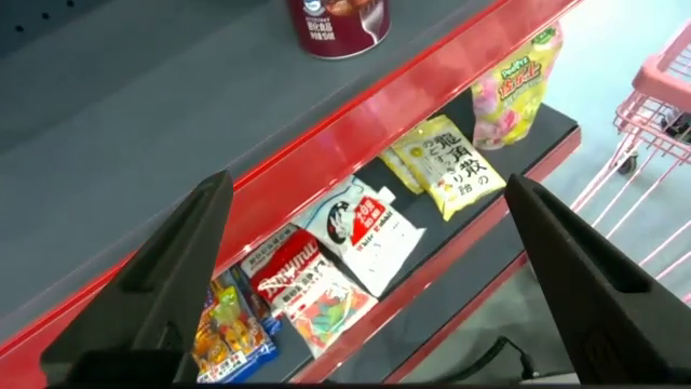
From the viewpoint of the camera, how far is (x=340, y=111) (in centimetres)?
21.2

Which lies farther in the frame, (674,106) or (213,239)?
(674,106)

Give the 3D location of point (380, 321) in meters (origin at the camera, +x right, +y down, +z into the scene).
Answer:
(0.055, 0.196, 0.575)

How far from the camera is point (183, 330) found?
0.088 meters

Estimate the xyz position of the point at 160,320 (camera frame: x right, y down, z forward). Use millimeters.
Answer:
(-41, 26, 76)

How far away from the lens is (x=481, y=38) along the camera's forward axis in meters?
0.242

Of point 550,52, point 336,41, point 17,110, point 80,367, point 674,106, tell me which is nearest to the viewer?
point 80,367

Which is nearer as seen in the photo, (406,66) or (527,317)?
(406,66)

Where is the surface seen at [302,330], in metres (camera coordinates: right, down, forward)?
(-0.068, 0.200, 0.546)

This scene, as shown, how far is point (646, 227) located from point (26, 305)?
4.338ft

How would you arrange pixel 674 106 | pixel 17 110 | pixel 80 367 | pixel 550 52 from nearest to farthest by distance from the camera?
pixel 80 367 < pixel 17 110 < pixel 674 106 < pixel 550 52

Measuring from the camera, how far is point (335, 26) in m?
0.203

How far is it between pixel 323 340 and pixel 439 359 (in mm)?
528

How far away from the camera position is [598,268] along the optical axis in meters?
0.086

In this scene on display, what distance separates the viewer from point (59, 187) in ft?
0.738

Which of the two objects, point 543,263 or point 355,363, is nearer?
point 543,263

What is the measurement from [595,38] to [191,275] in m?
1.743

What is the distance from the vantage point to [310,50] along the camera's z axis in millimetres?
231

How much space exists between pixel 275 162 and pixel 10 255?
0.535 ft

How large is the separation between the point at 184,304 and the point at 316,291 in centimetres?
48.2

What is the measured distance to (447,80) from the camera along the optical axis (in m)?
0.242

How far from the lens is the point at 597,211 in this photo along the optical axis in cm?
104.8
